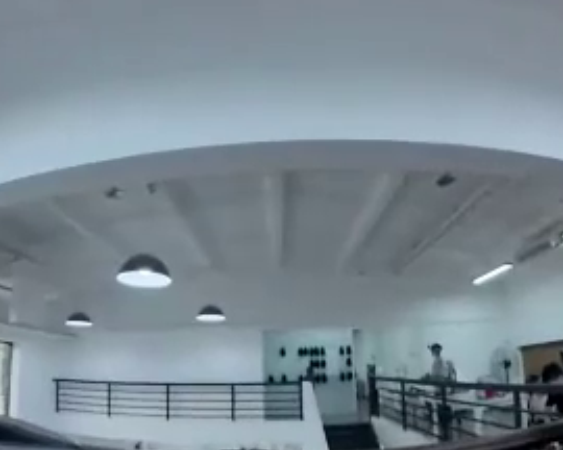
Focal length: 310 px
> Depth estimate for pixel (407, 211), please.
~4.78 meters.
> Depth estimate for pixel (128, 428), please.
~5.39 meters.
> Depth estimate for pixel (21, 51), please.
~1.71 meters.
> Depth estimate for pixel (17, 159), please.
~1.32 meters.
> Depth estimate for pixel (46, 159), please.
~1.30 meters.
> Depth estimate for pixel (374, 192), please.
~4.42 meters.
